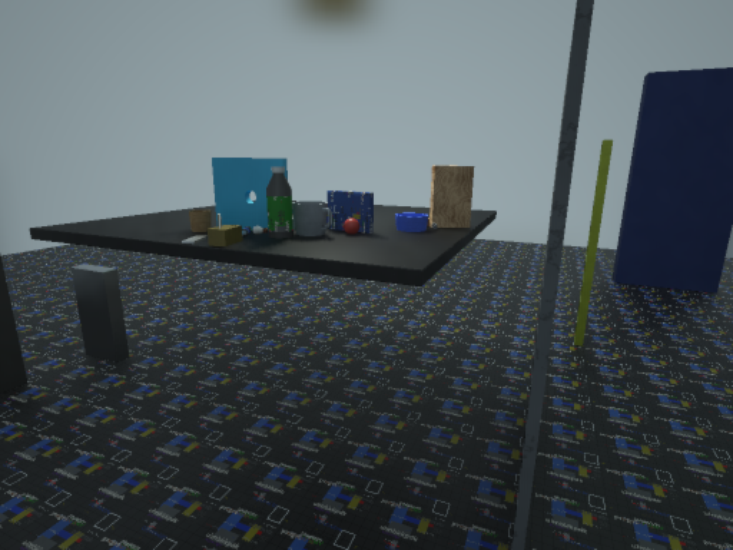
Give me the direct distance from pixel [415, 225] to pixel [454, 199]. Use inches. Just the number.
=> 5.9
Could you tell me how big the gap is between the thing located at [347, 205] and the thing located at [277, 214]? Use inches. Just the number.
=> 5.0
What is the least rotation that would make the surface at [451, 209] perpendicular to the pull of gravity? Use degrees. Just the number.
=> 90
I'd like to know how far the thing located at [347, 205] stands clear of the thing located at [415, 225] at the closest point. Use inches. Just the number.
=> 3.0
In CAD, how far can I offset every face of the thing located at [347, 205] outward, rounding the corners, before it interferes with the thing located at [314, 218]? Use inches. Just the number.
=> 1.8
